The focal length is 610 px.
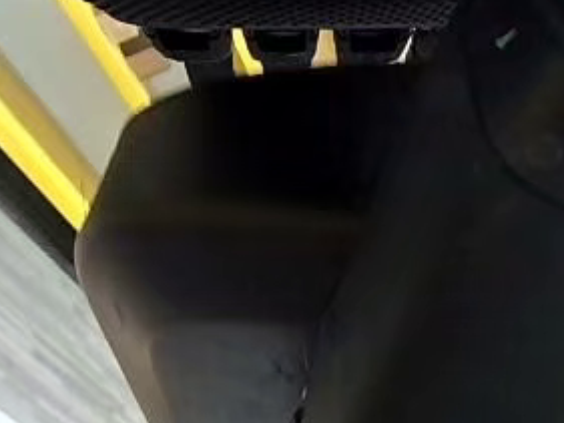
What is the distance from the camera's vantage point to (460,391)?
77 millimetres

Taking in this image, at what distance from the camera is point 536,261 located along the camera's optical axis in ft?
0.22

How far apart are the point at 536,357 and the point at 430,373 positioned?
0.043ft

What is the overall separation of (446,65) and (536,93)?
0.01m

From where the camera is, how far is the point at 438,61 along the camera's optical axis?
0.219 feet

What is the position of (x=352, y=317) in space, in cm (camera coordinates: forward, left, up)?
(8.4, -0.9, -1.5)

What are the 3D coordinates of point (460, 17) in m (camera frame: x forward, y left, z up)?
(0.063, -0.019, 0.021)

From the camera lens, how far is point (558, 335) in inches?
2.75

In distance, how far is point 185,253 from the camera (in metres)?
0.11

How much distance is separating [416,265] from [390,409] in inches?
0.85

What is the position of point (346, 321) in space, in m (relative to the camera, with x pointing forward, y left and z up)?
(0.087, -0.009, -0.015)

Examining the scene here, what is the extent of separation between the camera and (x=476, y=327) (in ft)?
0.24

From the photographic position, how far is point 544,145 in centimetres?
6.0

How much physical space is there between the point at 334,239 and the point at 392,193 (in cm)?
2.5

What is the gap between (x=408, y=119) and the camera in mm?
72

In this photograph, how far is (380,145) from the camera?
0.10 meters
